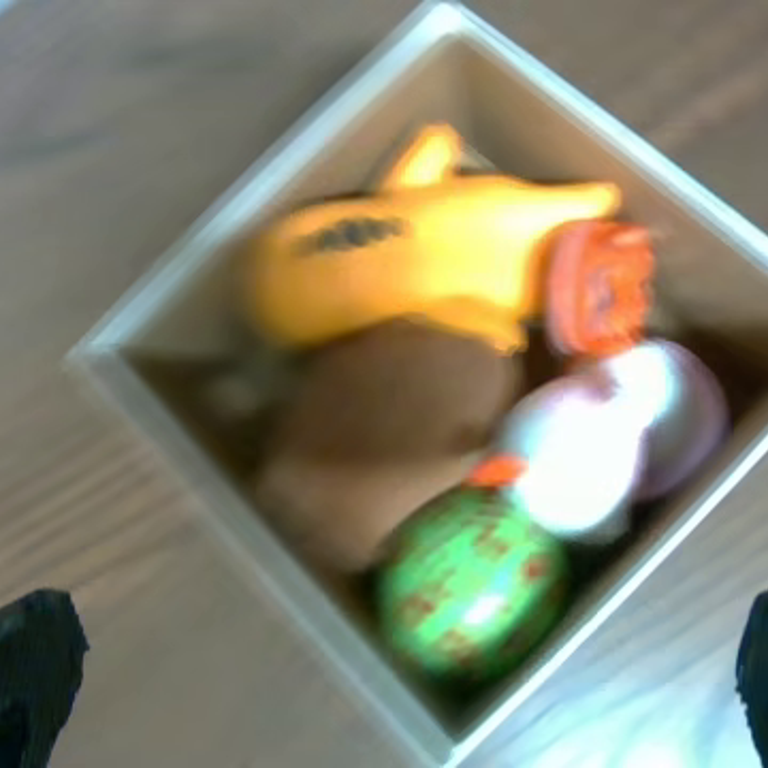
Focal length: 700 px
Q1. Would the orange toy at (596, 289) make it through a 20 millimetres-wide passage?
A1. No

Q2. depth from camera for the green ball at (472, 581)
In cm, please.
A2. 22.9 centimetres

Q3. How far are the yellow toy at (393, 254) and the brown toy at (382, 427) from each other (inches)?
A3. 2.6 inches

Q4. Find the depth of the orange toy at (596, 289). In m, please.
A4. 0.260 metres

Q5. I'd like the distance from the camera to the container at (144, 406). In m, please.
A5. 0.242 metres

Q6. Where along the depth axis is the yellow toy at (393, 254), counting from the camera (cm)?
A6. 26.3 centimetres

